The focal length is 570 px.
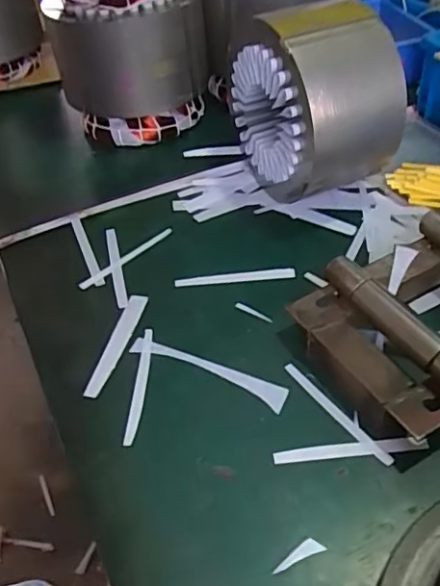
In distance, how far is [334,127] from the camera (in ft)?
1.47

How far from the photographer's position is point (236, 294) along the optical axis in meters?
0.46

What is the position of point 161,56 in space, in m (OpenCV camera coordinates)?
(-0.055, -0.221, 0.544)

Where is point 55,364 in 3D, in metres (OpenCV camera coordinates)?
(-0.122, 0.053, 0.423)

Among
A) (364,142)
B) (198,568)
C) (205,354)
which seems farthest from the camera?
(364,142)

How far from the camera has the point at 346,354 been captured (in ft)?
1.22

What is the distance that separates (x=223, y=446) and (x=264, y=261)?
0.562ft

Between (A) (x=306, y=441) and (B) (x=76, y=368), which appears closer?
(A) (x=306, y=441)

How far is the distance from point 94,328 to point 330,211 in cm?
23.3

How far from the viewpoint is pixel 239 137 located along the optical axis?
549 millimetres

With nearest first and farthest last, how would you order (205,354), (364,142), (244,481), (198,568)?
(198,568)
(244,481)
(205,354)
(364,142)

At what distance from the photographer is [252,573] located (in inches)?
12.07

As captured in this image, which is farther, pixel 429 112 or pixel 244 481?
pixel 429 112

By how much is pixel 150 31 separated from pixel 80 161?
0.480ft

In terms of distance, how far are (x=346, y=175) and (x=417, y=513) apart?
0.29m

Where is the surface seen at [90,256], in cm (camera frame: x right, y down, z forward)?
(-11.1, -3.1, 49.4)

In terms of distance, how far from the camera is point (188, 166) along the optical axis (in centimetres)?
56.5

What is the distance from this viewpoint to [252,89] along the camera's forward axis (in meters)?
0.49

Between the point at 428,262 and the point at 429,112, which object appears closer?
the point at 428,262

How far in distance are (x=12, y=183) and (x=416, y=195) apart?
415 mm

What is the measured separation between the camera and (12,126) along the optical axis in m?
0.67

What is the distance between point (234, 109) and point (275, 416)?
30.1 cm

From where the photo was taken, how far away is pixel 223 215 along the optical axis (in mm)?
527
